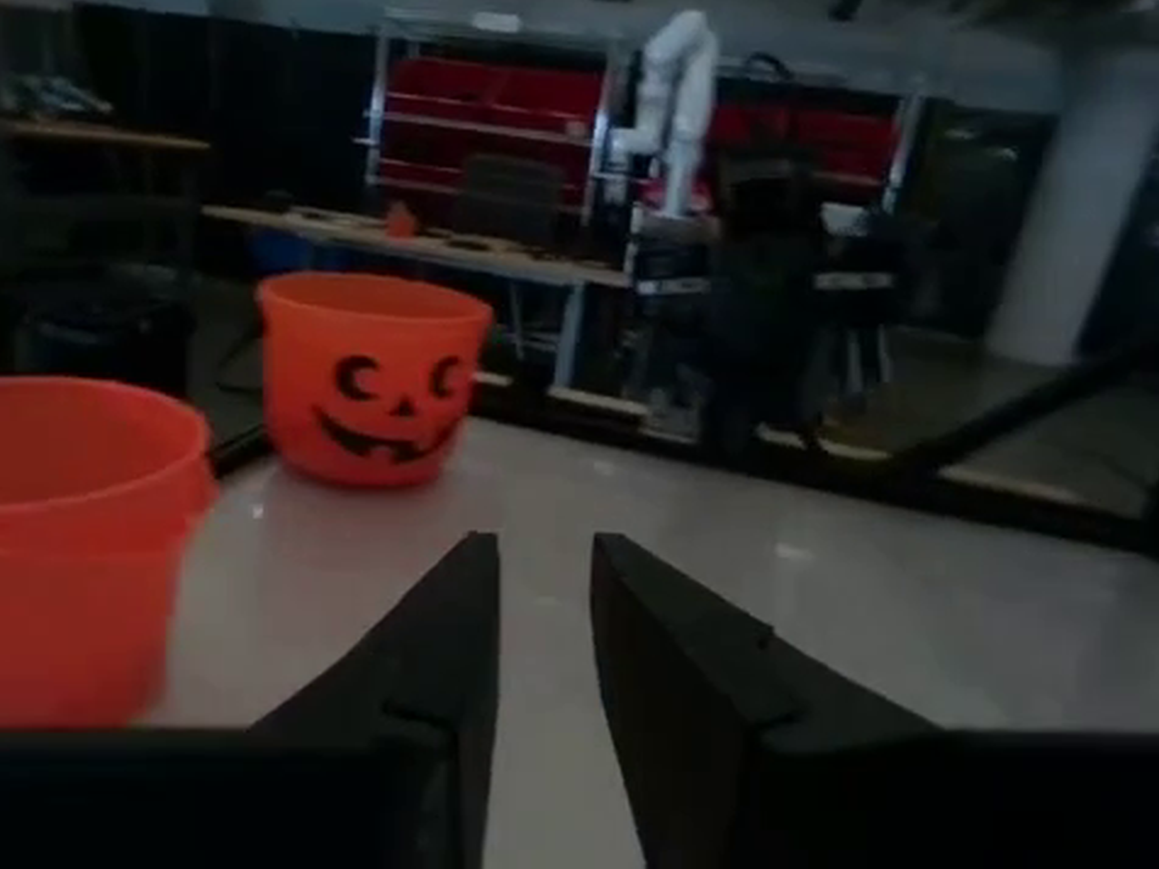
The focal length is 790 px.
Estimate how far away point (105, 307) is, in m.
2.36
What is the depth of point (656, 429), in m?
0.77
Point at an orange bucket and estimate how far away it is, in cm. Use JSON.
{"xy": [371, 349], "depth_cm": 52.6}
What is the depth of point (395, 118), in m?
3.76
